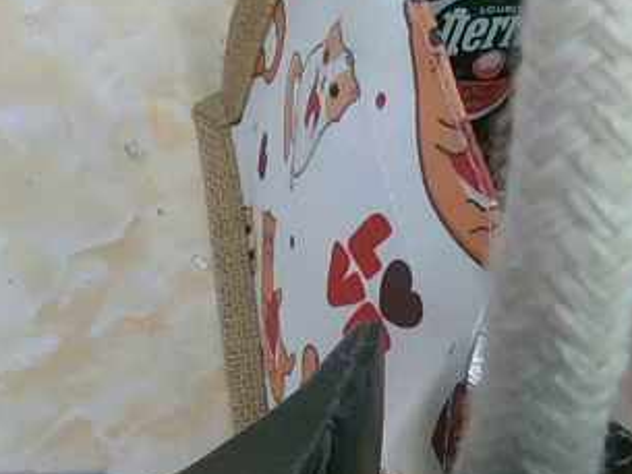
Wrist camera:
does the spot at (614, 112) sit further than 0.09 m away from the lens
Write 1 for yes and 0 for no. 0
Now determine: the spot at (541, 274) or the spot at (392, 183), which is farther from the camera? the spot at (392, 183)
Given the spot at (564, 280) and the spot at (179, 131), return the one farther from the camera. the spot at (179, 131)
